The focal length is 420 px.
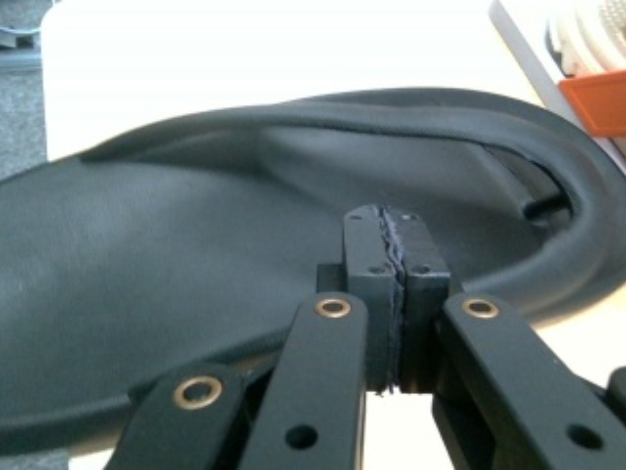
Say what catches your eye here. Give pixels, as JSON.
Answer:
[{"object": "black insole", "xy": [165, 255]}]

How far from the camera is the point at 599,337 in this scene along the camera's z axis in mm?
176

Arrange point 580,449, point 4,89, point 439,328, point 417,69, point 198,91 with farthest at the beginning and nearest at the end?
point 4,89
point 417,69
point 198,91
point 439,328
point 580,449

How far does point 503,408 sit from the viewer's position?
53mm

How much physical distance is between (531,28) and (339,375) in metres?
0.261

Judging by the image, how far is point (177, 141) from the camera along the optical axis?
0.590ft

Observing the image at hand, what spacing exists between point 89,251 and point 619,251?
0.733 feet

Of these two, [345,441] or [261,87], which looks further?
[261,87]

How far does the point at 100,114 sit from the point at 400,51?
154mm

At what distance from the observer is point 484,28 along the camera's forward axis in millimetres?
252

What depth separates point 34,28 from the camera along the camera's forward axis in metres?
0.981

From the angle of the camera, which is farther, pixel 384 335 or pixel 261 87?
pixel 261 87

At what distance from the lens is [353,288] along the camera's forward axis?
79 mm

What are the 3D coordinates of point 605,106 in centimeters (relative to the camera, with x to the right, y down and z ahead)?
(14.3, -6.3, 19.9)

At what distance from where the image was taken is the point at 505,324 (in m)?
0.068

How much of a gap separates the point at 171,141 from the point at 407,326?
13.7cm

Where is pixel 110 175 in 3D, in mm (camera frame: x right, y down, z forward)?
(-83, -25, 178)

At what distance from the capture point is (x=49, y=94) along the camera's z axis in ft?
0.604
